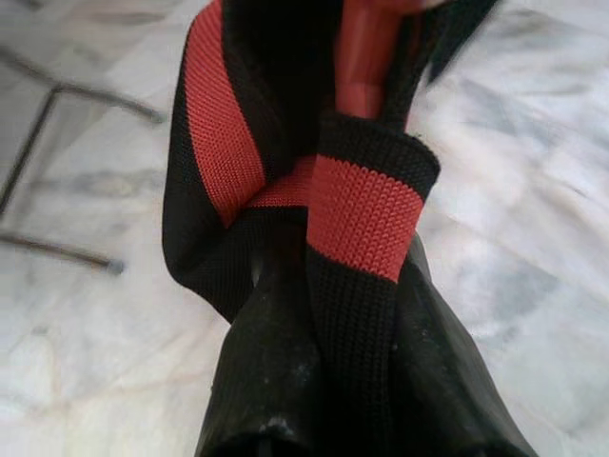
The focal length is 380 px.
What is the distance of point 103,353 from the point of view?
2.451ft

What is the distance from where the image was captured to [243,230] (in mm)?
92

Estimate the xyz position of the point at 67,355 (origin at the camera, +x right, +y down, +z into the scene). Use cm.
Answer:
(-46.9, 24.3, 75.5)

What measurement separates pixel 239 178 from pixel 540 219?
83.1 centimetres

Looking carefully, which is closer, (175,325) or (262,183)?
(262,183)

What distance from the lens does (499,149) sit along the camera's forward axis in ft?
2.694

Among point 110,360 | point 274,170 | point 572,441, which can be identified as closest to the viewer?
point 274,170

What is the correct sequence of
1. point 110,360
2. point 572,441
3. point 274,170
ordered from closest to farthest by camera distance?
point 274,170 → point 572,441 → point 110,360

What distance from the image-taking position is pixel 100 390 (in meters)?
0.719

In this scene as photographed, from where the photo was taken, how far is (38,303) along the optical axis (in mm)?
804

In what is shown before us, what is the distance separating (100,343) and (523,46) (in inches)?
45.95

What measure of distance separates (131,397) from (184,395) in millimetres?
101

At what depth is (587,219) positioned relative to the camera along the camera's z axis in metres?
0.752

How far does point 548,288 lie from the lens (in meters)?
0.701

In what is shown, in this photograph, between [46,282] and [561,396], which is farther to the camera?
[46,282]

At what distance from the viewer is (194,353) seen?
723mm

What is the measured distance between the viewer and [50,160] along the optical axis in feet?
3.005

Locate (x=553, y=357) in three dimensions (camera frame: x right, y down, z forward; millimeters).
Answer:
(428, 213, 651)

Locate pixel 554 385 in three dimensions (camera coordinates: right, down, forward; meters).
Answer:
(0.415, 0.252, 0.630)

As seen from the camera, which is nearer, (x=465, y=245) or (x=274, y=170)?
(x=274, y=170)

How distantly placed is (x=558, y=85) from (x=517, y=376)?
26.05 inches

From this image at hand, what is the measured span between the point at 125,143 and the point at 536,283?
93.2cm

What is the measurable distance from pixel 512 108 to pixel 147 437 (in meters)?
0.999
